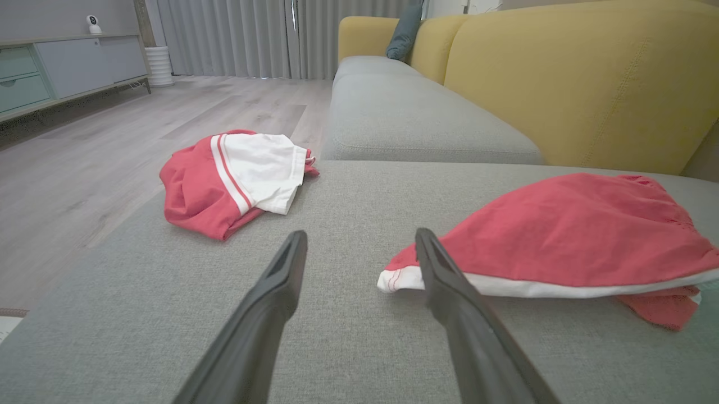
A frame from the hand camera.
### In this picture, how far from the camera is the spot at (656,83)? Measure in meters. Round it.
0.52 m.

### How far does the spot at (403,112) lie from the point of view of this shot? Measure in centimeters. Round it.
77 cm.

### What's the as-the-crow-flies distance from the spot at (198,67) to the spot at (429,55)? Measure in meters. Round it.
3.07 m.

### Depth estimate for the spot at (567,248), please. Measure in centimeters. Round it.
21 cm.

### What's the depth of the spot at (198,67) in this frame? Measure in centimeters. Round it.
338 cm.

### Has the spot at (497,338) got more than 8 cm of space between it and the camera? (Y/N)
N.

